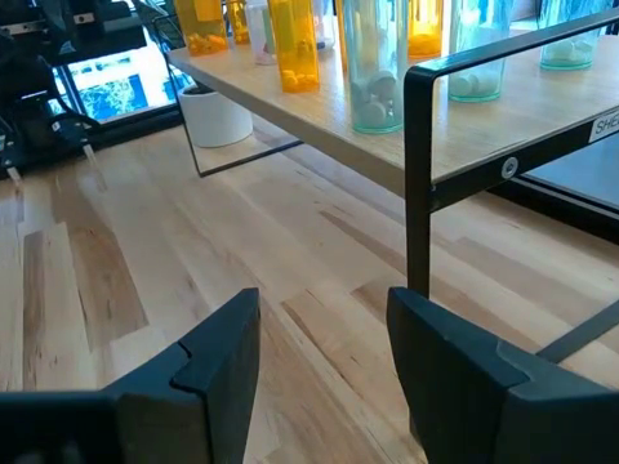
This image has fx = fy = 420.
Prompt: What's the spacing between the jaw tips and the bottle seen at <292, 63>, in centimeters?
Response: 16 centimeters.

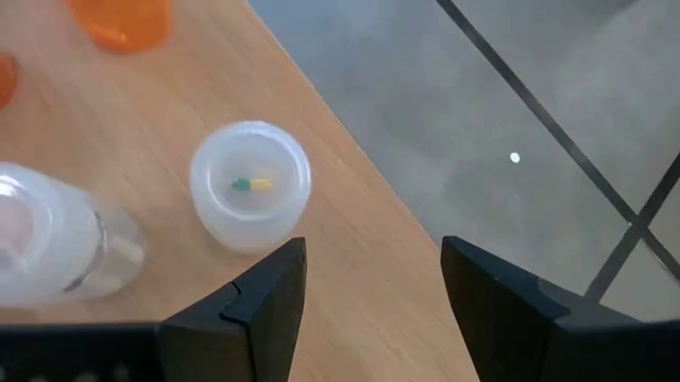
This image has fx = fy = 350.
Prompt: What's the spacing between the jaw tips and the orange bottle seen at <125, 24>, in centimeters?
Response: 13 centimeters.

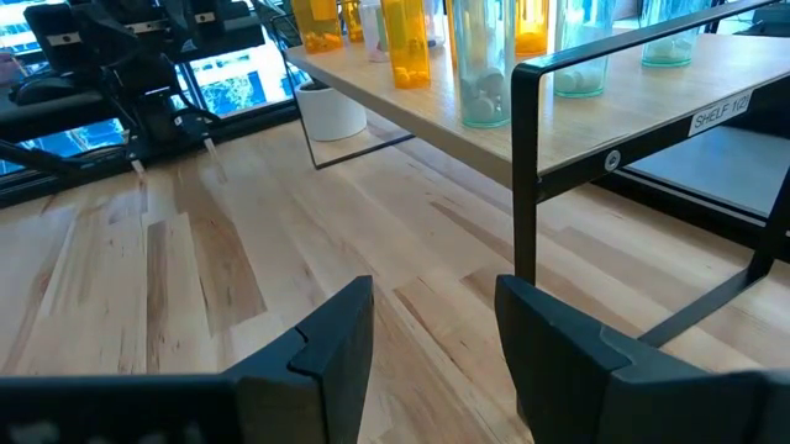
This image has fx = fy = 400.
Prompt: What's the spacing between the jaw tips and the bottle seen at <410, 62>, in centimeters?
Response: 16 centimeters.

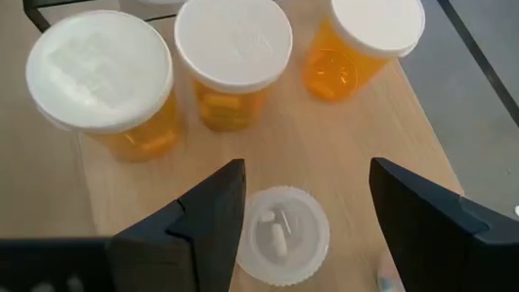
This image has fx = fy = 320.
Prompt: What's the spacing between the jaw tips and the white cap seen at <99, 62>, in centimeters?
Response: 8 centimeters.

